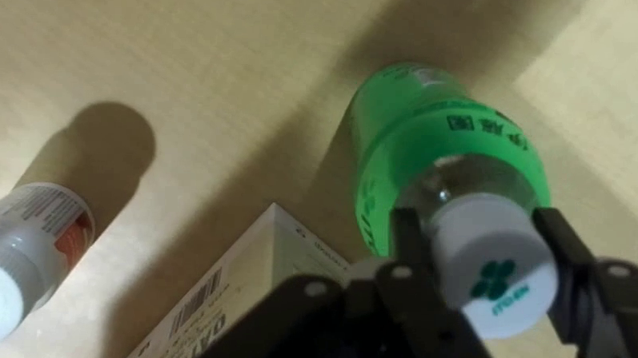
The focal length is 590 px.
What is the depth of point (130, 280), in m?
0.351
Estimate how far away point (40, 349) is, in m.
0.358
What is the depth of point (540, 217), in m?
0.164
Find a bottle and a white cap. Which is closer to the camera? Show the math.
Bottle: at (2, 265), depth: about 25.0 cm
White cap: at (488, 247), depth: about 14.3 cm
Depths: 14.3 < 25.0
Closer: white cap
